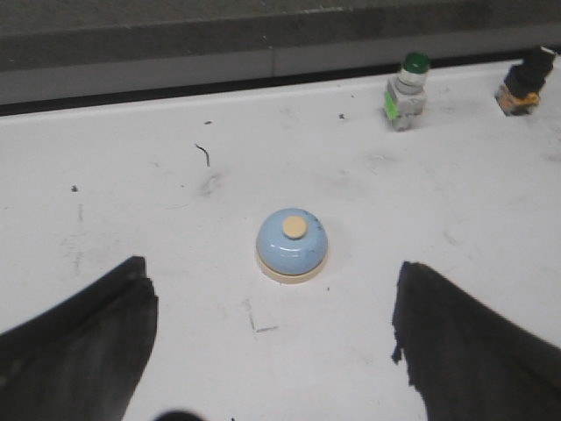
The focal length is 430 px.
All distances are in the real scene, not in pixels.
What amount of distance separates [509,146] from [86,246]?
0.42 meters

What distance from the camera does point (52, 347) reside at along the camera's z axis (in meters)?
0.07

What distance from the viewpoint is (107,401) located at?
0.09m

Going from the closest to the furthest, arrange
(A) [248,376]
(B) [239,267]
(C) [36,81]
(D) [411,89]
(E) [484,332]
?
(E) [484,332] < (A) [248,376] < (B) [239,267] < (D) [411,89] < (C) [36,81]

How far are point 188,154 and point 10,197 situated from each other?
16.8 centimetres

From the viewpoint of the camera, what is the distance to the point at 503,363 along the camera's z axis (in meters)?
0.07

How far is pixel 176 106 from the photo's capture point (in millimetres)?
478

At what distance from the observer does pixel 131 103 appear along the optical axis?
0.48 metres

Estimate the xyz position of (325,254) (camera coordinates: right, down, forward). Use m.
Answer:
(0.038, 0.055, 0.368)

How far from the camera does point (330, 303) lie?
0.35 m

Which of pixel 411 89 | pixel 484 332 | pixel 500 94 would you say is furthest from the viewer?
pixel 500 94

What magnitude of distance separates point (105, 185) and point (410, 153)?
305 millimetres

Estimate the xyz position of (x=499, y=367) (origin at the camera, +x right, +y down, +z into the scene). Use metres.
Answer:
(0.038, 0.031, 0.076)

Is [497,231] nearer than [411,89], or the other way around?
[497,231]

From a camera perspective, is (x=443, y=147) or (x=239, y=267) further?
(x=443, y=147)

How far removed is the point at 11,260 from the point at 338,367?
0.28 m

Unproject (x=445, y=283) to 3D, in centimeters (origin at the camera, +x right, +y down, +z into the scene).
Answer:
(3.8, 2.1, 9.9)

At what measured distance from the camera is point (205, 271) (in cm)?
36.7

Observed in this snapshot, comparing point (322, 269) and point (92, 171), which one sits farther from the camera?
point (92, 171)

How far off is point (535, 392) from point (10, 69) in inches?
19.34

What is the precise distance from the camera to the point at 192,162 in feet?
1.42

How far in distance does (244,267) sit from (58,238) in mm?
166

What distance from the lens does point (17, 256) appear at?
36.9 centimetres
